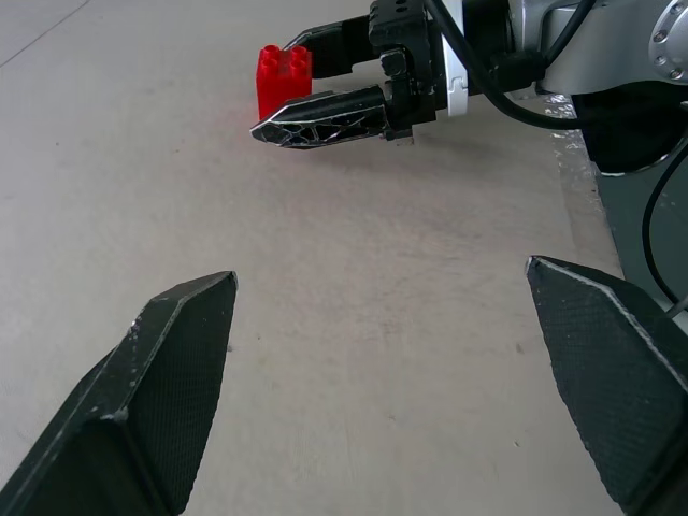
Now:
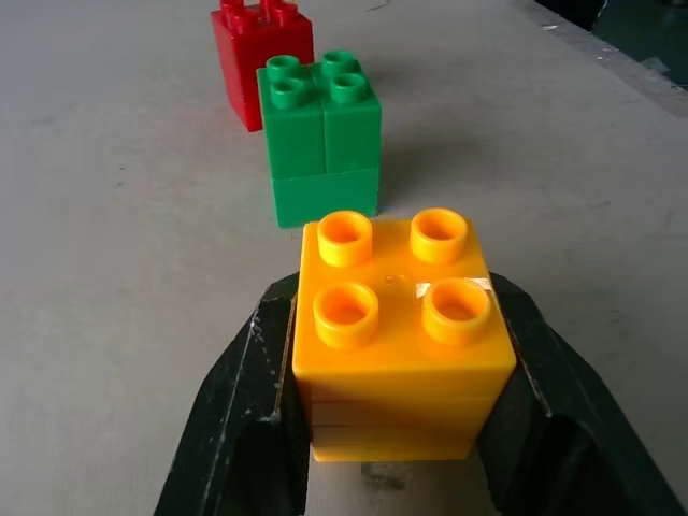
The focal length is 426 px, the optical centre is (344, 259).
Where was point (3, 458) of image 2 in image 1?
[73, 292]
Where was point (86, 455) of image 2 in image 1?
[104, 304]
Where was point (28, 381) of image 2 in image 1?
[93, 262]
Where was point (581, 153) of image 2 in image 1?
[470, 237]
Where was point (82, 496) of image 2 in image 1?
[96, 319]
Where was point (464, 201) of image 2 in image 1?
[362, 244]
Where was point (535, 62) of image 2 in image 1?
[511, 150]
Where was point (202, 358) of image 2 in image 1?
[169, 281]
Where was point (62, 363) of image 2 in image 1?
[109, 259]
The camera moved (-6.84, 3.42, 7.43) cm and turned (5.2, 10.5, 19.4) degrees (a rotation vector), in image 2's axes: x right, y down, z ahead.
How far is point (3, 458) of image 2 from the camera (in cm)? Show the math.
In image 1: (73, 292)
Lens distortion: small
Without the rotation = (73, 292) rotated by (-5.2, -10.5, -19.4) degrees = (-20, 457)
Shift in x = -20 - 3 = -23 px
Pixels from centre = -20 - 344 = -364 px
Depth = (focal length * move right - pixels from centre * move ahead) / shift = (426 * (-6.84) - (-364) * 7.43) / (-23) = (-2913.84 - (-2704.52)) / (-23) = -209.32 / (-23) = 9.1 cm
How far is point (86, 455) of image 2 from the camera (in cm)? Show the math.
In image 1: (104, 304)
Lens distortion: small
Without the rotation = (104, 304) rotated by (-5.2, -10.5, -19.4) degrees = (24, 456)
Shift in x = 24 - 86 = -62 px
Pixels from centre = 24 - 344 = -320 px
Depth = (focal length * move right - pixels from centre * move ahead) / shift = (426 * (-6.84) - (-320) * 7.43) / (-62) = (-2913.84 - (-2377.6)) / (-62) = -536.24 / (-62) = 8.6 cm
